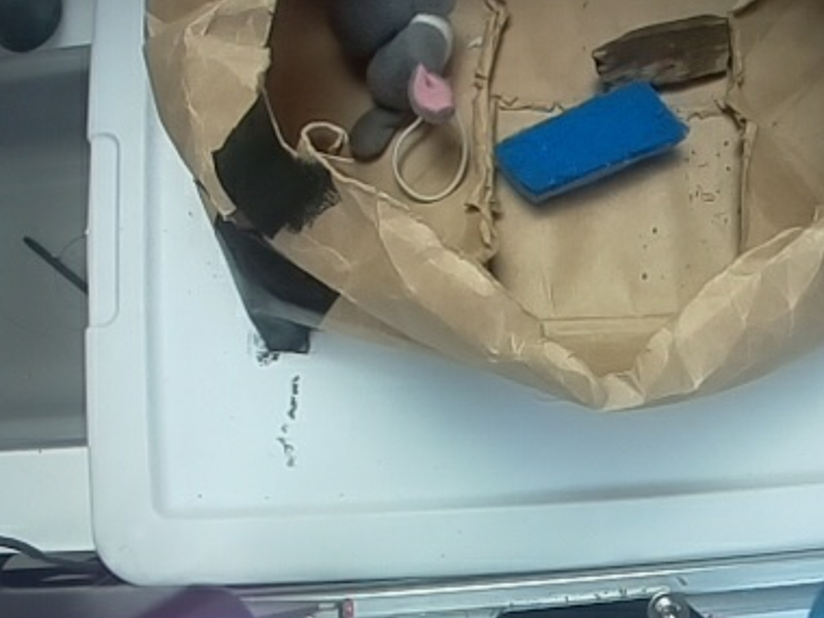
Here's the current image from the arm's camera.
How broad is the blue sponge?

1.1 inches.

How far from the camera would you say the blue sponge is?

11.1 inches.

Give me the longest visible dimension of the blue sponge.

2.7 inches.

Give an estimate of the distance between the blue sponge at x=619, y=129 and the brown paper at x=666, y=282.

2.5 inches.

